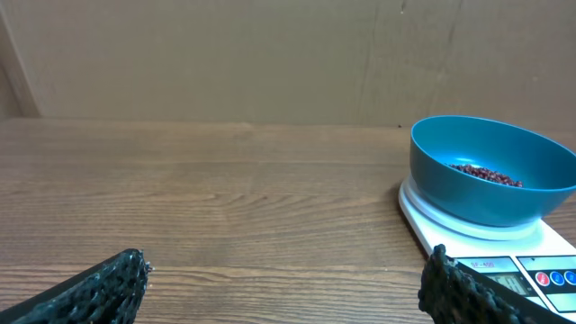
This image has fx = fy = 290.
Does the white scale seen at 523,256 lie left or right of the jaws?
Right for the white scale seen at 523,256.

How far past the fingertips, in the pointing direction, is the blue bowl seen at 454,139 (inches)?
12.0 inches or so.

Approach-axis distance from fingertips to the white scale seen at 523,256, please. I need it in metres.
0.152 metres in the pointing direction.

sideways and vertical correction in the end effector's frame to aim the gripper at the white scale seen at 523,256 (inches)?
Shift 9.4 inches to the right and 5.6 inches down.

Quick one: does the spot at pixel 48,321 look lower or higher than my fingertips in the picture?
In the picture, the spot at pixel 48,321 appears lower than the fingertips.

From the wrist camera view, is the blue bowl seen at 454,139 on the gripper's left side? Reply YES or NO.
NO

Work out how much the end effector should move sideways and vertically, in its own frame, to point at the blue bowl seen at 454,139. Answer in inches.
In gripper coordinates, pointing the fingers straight at the blue bowl seen at 454,139 calls for a shift of 9.0 inches to the right and 3.0 inches down.

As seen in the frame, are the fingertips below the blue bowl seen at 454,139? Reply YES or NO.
YES.

